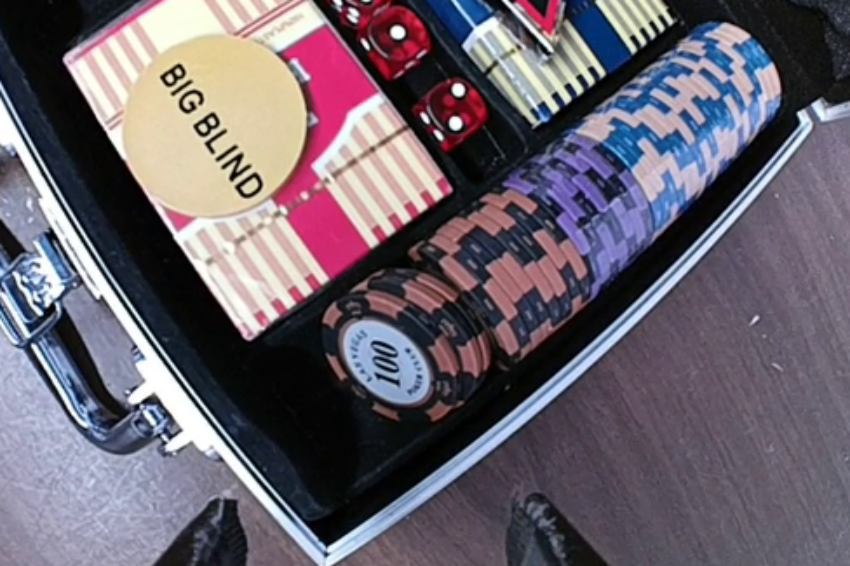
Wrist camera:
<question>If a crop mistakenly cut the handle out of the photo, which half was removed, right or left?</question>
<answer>left</answer>
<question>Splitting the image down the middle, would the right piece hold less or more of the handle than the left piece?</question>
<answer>less</answer>
